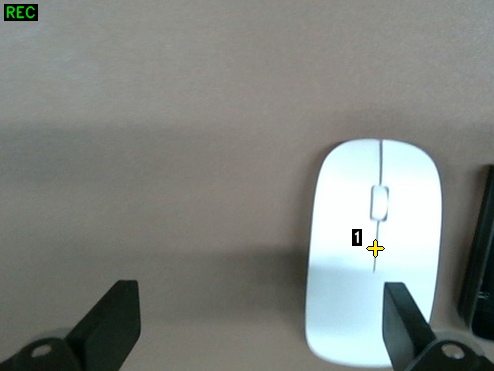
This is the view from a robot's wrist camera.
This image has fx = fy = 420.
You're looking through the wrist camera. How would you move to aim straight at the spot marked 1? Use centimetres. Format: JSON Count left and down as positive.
{"left_cm": -4.9, "down_cm": -1.8}
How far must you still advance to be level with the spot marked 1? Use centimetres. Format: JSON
{"answer_cm": 1.9}
